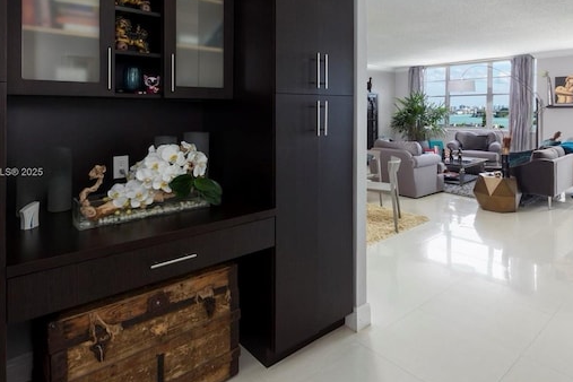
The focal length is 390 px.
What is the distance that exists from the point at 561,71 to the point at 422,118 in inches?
112

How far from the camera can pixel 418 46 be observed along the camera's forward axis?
292 inches

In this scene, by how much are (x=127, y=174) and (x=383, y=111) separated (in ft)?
32.9

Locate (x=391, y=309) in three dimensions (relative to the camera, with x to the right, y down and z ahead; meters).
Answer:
(0.69, 0.78, 2.68)

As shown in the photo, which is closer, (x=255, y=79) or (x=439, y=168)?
(x=255, y=79)

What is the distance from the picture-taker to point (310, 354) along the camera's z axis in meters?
2.13

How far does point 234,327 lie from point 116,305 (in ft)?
1.98

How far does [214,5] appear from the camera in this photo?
1917 millimetres

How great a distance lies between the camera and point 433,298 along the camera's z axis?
284 centimetres

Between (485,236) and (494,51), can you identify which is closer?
(485,236)

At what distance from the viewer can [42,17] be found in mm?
1391

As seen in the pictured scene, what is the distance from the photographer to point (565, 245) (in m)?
4.09

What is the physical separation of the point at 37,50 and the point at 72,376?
1208 mm

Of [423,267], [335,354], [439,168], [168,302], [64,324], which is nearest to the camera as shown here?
[64,324]

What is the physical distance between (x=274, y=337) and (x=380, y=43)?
6326 mm

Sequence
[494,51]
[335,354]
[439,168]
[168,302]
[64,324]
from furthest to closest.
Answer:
[494,51] → [439,168] → [335,354] → [168,302] → [64,324]

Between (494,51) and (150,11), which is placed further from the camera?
(494,51)

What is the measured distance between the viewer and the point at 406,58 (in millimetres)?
9023

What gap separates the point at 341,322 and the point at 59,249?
1663mm

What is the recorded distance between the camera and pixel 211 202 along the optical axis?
1853 millimetres

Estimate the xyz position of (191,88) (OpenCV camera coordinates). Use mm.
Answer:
(-460, -494, 1837)

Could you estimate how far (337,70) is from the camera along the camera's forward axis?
2.10 m

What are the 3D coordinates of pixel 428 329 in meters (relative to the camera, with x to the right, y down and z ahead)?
(0.84, 0.82, 2.42)
